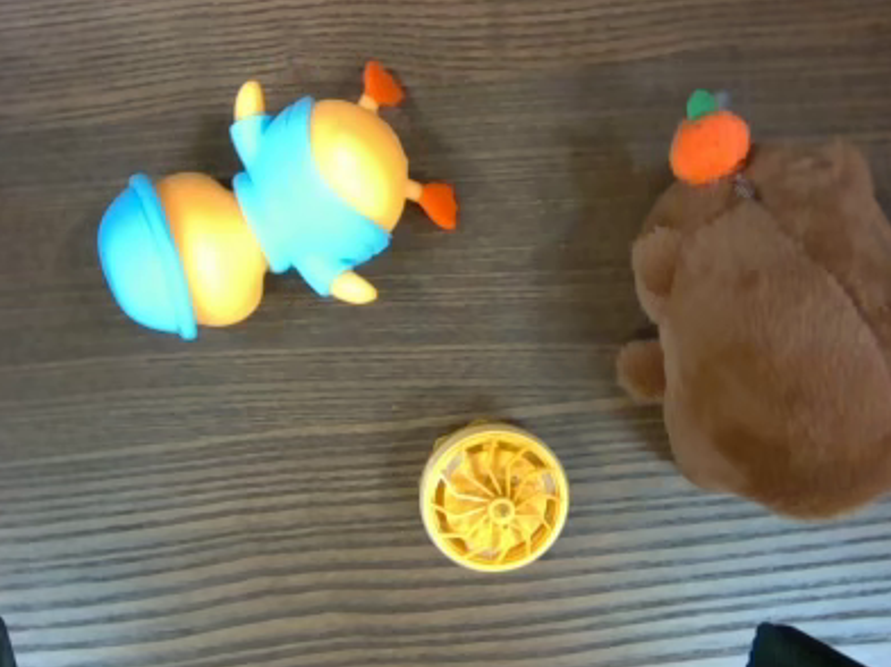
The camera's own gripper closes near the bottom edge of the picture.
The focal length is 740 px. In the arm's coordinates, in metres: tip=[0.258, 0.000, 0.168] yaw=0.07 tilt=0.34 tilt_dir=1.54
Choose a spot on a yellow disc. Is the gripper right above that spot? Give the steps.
Yellow disc: at (495, 482)
Where the gripper would land: (370, 434)
Offset right in the image ~ 0.042 m
Offset up in the image ~ -0.012 m
Image right, in the arm's axes = (cos(yaw), sin(yaw)) = (cos(0.07), sin(0.07)) = (0.998, 0.070)
Image up, in the arm's axes = (-sin(yaw), cos(yaw)) = (-0.070, 0.998)
Move = offset right * image right + offset up * image up = 0.042 * (0.998, 0.070) + (-0.012) * (-0.070, 0.998) = (0.043, -0.009) m
Target = tip + move = (0.258, 0.000) + (0.043, -0.009) = (0.301, -0.009) m
Distance to move = sqrt(0.043**2 + (-0.009)**2) = 0.044 m
Lined up (within 0.02 m)? 0.044 >= 0.02, so no
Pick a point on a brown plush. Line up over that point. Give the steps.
Brown plush: at (812, 373)
Where the gripper would land: (370, 434)
Offset right in the image ~ 0.112 m
Offset up in the image ~ 0.030 m
Image right, in the arm's axes = (cos(yaw), sin(yaw)) = (cos(0.07), sin(0.07)) = (0.998, 0.070)
Image up, in the arm's axes = (-sin(yaw), cos(yaw)) = (-0.070, 0.998)
Move = offset right * image right + offset up * image up = 0.112 * (0.998, 0.070) + 0.030 * (-0.070, 0.998) = (0.110, 0.038) m
Target = tip + move = (0.258, 0.000) + (0.110, 0.038) = (0.368, 0.038) m
Distance to move = sqrt(0.110**2 + 0.038**2) = 0.116 m
Lined up to begin with (within 0.02 m)? 0.116 >= 0.02, so no
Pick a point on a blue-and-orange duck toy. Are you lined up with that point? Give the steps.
Blue-and-orange duck toy: at (193, 239)
Where the gripper would land: (370, 434)
Offset right in the image ~ -0.054 m
Offset up in the image ~ 0.067 m
Image right, in the arm's axes = (cos(yaw), sin(yaw)) = (cos(0.07), sin(0.07)) = (0.998, 0.070)
Image up, in the arm's axes = (-sin(yaw), cos(yaw)) = (-0.070, 0.998)
Move = offset right * image right + offset up * image up = -0.054 * (0.998, 0.070) + 0.067 * (-0.070, 0.998) = (-0.059, 0.063) m
Target = tip + move = (0.258, 0.000) + (-0.059, 0.063) = (0.199, 0.063) m
Distance to move = sqrt((-0.059)**2 + 0.063**2) = 0.086 m
Lined up (within 0.02 m)? 0.086 >= 0.02, so no
